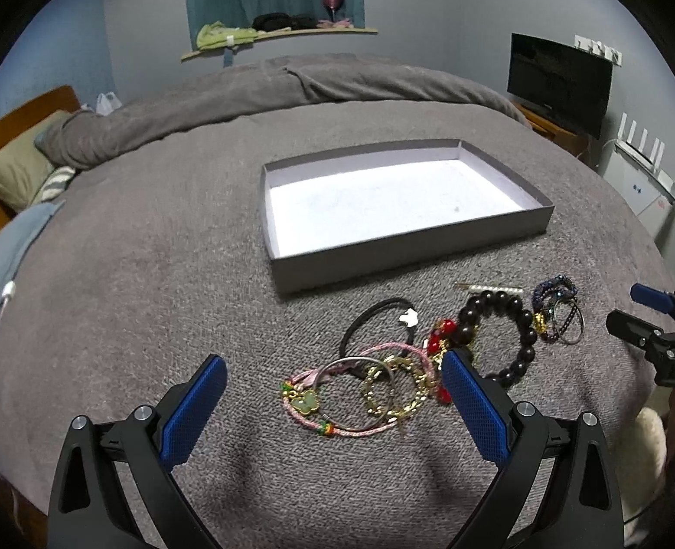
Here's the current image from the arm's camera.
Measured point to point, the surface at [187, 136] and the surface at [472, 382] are 794 mm apart.
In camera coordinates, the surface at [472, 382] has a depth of 83 mm.
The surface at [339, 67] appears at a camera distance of 654 mm.
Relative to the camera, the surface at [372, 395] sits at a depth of 149 mm.
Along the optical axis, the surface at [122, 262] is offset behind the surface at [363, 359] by 109 mm.
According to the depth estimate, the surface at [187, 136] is 579 mm from the camera.
